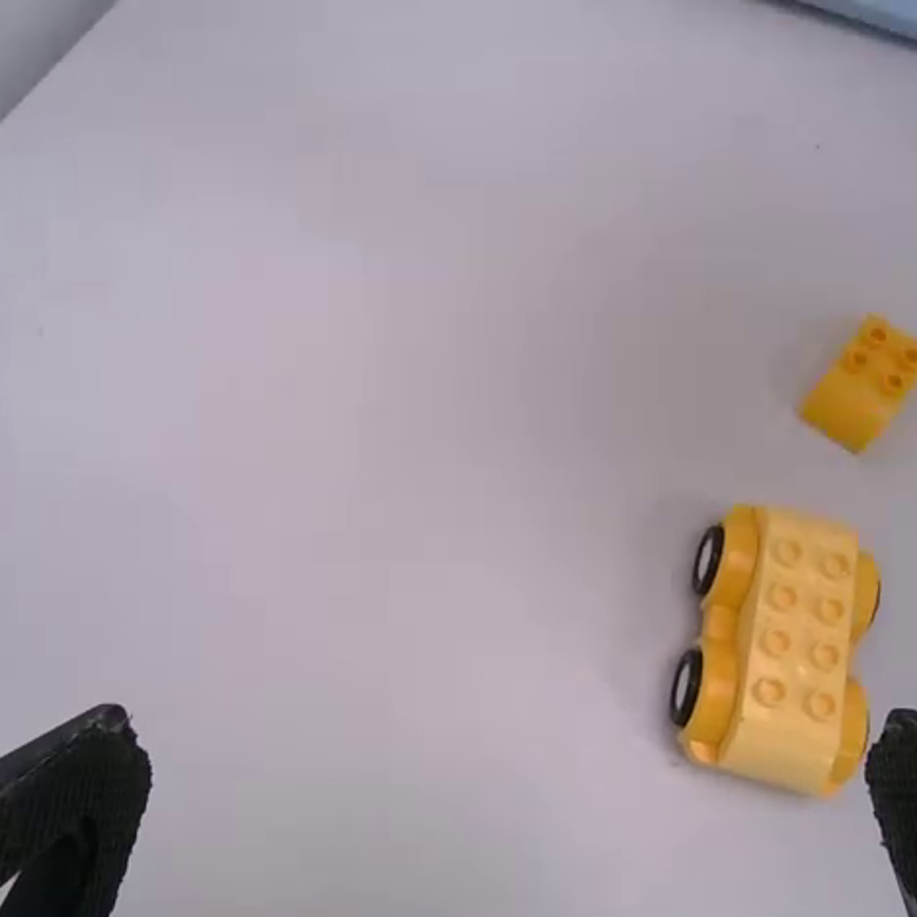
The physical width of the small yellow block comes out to 32mm.
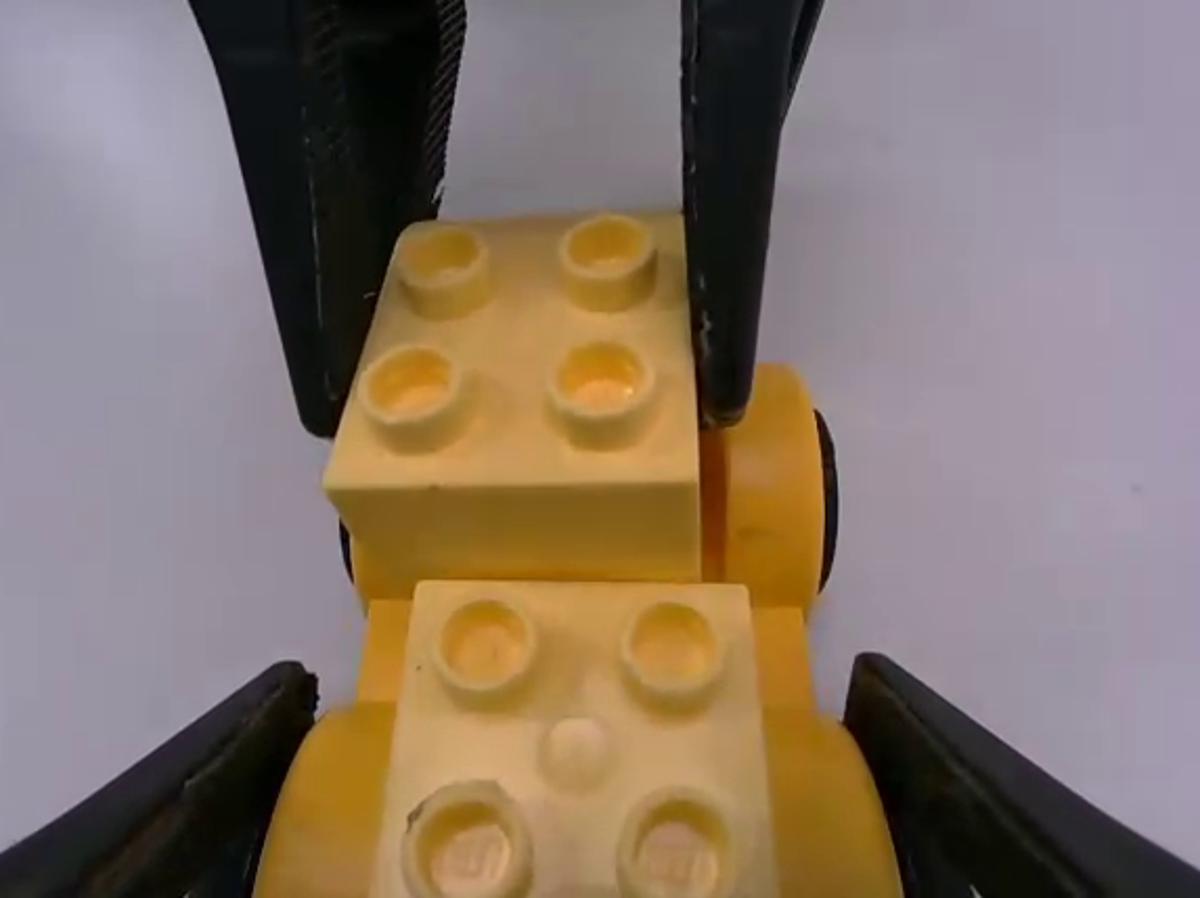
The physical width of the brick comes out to 32mm.
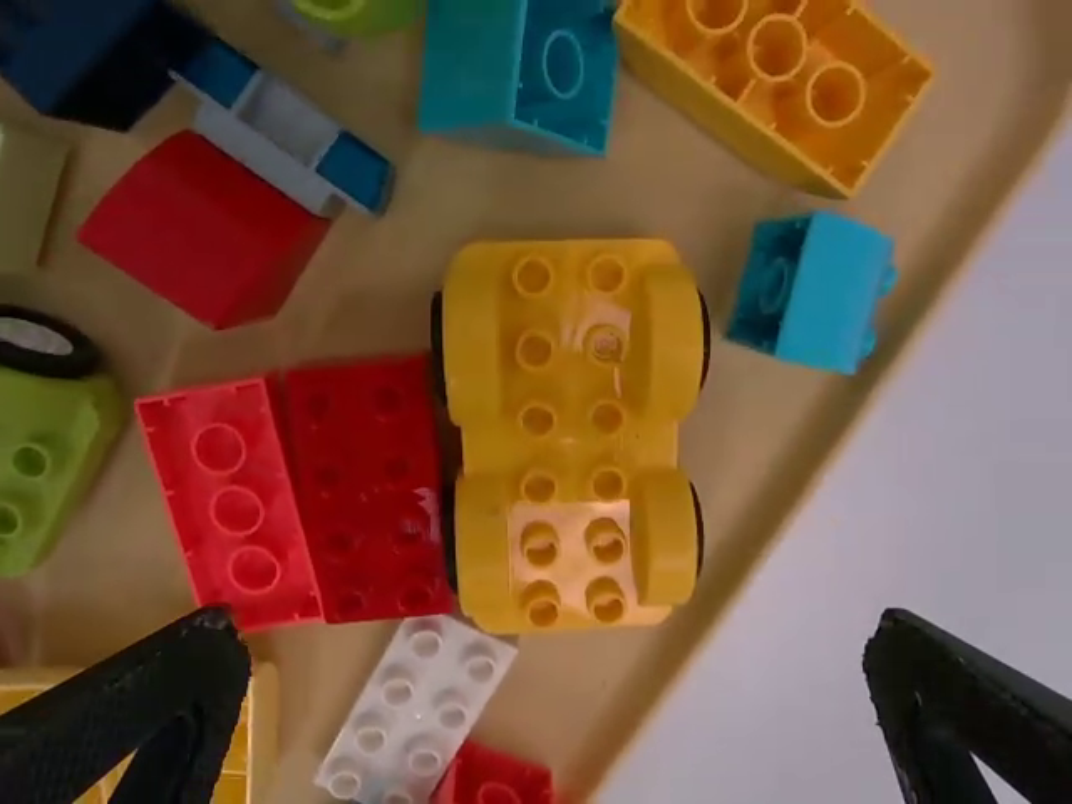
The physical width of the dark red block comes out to 34mm.
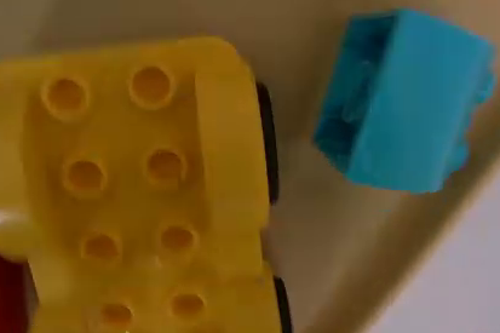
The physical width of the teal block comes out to 34mm.
